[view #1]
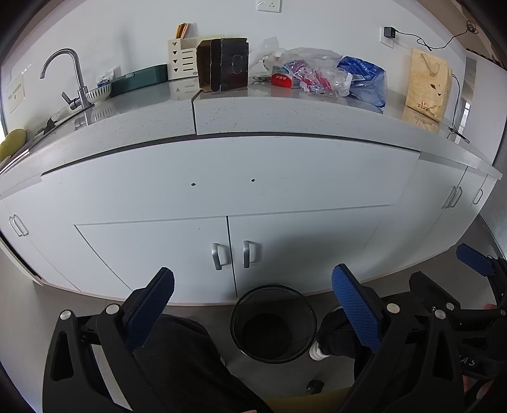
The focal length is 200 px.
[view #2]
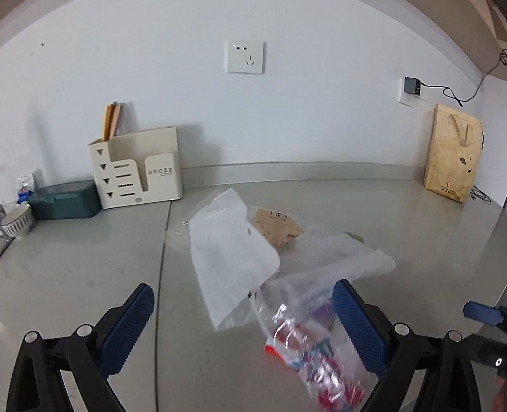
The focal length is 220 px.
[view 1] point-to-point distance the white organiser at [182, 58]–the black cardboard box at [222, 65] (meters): 0.512
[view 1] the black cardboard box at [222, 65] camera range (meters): 0.201
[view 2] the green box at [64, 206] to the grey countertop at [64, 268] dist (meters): 0.206
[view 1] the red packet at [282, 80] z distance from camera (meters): 0.283
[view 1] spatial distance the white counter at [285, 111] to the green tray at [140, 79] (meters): 0.642
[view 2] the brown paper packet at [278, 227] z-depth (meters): 0.332
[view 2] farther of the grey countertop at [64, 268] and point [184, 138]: point [184, 138]
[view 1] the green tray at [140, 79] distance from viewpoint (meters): 0.507
